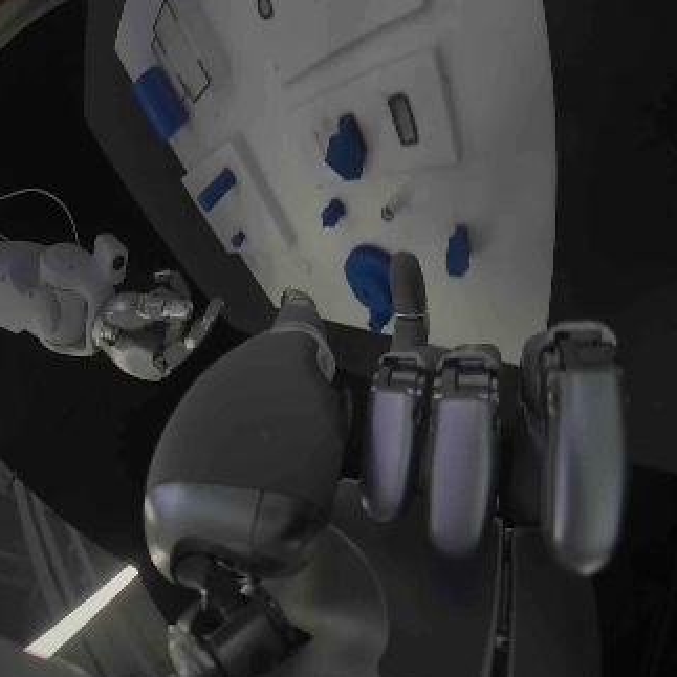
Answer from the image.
What distance separates point (281, 89) from the camera? Give it in mm.
Answer: Roughly 167 mm
Which is the more faraway one, point (497, 239) or point (455, 147)?
Answer: Point (497, 239)
depth from camera for point (483, 256)
Give it in mm.
Answer: Roughly 175 mm
Can you estimate how far point (407, 19) is from point (158, 202)? Give it in mm.
Answer: Roughly 539 mm
Determine the distance from point (330, 225) to point (483, 256). Give it in mm.
Answer: Roughly 117 mm
I want to know how far point (407, 19) is from the camera. Give it in mm.
Answer: Roughly 100 mm
Depth to point (158, 202), please. Give it in mm.
Answer: Roughly 466 mm
